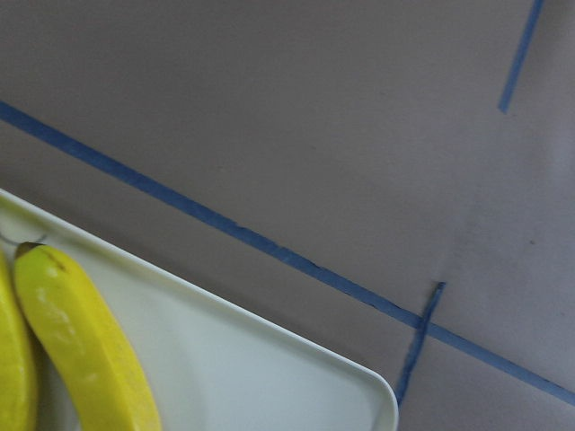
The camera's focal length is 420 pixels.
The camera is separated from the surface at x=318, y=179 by 309 mm.
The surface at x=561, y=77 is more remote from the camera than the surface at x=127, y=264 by 151 mm.
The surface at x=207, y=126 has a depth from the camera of 287 mm.
